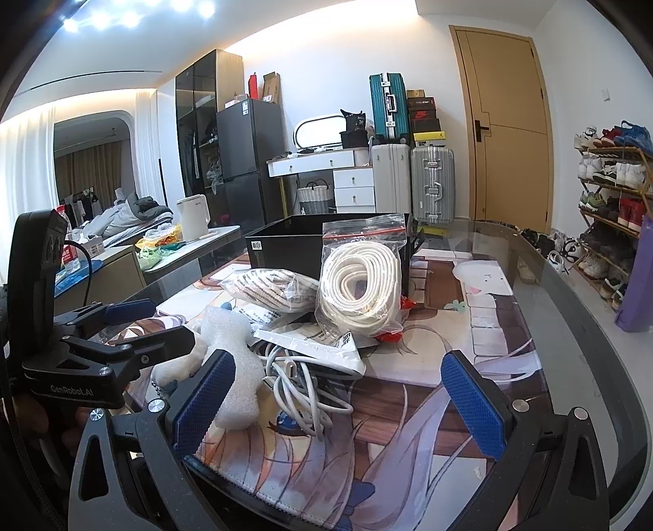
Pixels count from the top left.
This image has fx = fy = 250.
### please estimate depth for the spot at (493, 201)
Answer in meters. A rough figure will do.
2.01

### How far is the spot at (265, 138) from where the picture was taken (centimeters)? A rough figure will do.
212

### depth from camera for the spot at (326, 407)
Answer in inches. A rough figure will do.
4

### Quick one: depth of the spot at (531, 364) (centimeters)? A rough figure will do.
15

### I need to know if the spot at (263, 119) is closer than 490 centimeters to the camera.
Yes

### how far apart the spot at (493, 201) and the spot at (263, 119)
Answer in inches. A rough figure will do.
95

